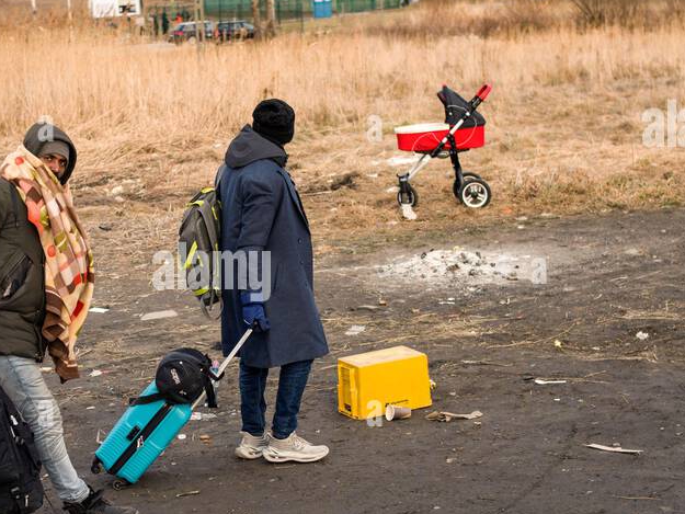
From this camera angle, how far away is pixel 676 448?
6.21 meters

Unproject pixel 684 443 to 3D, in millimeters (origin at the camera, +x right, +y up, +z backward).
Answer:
(1737, -957, -6283)

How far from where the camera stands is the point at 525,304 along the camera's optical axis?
30.4ft

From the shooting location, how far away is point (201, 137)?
57.7ft

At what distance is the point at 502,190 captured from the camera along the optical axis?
43.9 ft

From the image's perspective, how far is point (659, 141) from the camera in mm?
15205

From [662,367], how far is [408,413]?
1.73 meters

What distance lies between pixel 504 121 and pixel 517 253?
23.3ft

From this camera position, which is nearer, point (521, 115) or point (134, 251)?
point (134, 251)

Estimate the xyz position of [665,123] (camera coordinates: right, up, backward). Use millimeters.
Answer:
(4186, 1729, -16262)

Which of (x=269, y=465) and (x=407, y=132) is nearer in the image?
(x=269, y=465)

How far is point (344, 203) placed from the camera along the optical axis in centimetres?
1348

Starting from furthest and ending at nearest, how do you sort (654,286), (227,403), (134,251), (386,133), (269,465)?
(386,133), (134,251), (654,286), (227,403), (269,465)

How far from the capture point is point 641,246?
35.4ft

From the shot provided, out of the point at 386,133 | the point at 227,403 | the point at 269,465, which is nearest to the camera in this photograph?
the point at 269,465

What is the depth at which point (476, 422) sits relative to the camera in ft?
22.2

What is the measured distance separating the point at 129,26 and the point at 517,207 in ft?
45.6

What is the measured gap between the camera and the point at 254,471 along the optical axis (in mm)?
6185

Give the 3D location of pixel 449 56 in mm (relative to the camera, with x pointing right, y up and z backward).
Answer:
(1991, 3767, -23099)

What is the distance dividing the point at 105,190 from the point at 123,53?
21.0 feet

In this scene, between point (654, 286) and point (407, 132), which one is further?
point (407, 132)

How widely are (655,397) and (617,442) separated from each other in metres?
0.78

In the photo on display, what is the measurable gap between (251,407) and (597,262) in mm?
4891
